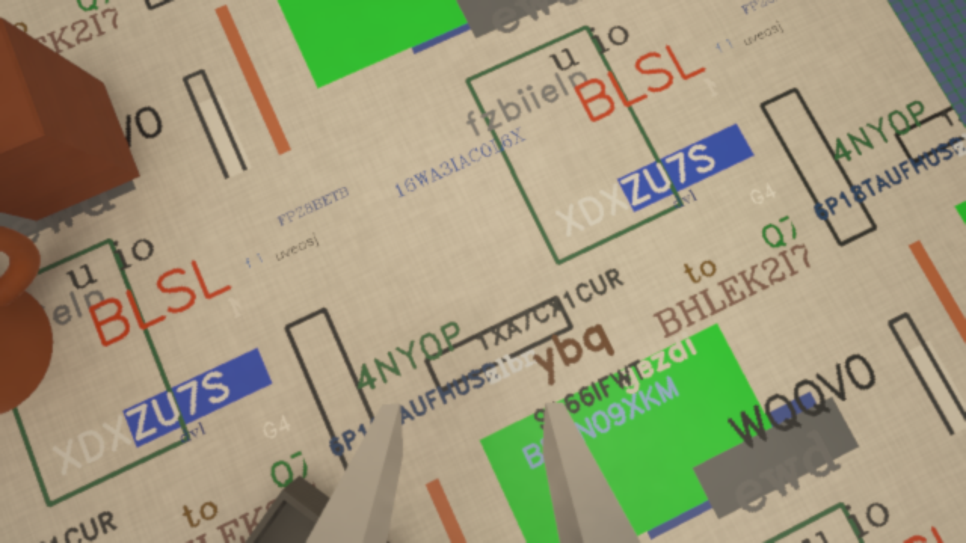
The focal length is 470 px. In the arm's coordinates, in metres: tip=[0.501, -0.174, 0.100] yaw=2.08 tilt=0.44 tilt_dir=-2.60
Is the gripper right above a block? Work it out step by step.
Block: pixel (55, 130)
Spot straight below the gripper: (476, 385)
Gap right in the picture ≈ -0.169 m
Gap up in the picture ≈ 0.108 m
Picture right, in the arm's axes = (cos(yaw), sin(yaw)) = (cos(2.08), sin(2.08)) = (-0.487, 0.873)
Picture up, in the arm's axes = (-sin(yaw), cos(yaw)) = (-0.873, -0.487)
Move = gap right × picture right + gap up × picture up = -0.169 × (-0.487, 0.873) + 0.108 × (-0.873, -0.487) = (-0.012, -0.200) m
New position = tip + move = (0.501, -0.174) + (-0.012, -0.200) = (0.489, -0.374) m
Length of the move = √((-0.012)² + (-0.200)²) = 0.200 m
Lined up (within 0.02 m)? 0.200 ≥ 0.02, so no
